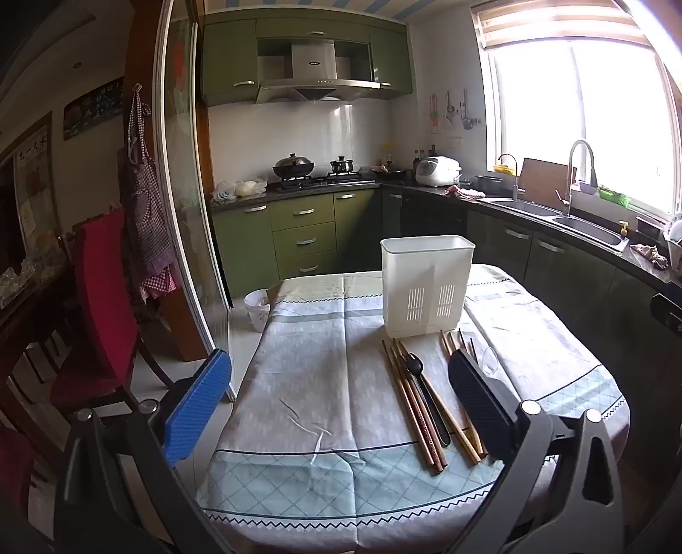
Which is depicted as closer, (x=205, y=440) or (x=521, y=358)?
(x=521, y=358)

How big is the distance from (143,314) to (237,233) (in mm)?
1025

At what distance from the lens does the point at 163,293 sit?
1122 mm

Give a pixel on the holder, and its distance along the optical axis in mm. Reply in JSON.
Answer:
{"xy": [427, 287], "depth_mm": 387}

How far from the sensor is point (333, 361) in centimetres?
39.3

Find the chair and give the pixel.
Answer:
(105, 298)

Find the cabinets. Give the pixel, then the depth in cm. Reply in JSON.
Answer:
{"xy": [299, 230], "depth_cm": 185.6}

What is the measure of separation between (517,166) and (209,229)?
1.996 meters

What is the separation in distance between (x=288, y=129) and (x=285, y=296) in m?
1.981

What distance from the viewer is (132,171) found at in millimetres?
771

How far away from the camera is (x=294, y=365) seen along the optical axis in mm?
390

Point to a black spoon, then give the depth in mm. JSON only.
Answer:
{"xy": [420, 384], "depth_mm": 330}

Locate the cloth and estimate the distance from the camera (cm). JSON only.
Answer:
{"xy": [307, 384], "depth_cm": 35.5}

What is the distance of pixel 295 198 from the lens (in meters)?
1.750

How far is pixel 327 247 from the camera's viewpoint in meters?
1.993

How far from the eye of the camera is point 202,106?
153.3 centimetres

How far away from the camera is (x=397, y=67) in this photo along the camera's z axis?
5.551 ft

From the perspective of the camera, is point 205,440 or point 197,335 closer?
point 205,440

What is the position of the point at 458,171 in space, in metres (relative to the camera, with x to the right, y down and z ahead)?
(0.842, -0.761, 1.607)

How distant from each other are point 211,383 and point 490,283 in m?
0.644

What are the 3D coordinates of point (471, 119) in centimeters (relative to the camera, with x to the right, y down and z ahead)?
(98.1, -118.3, 149.8)

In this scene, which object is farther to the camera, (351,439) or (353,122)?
(353,122)
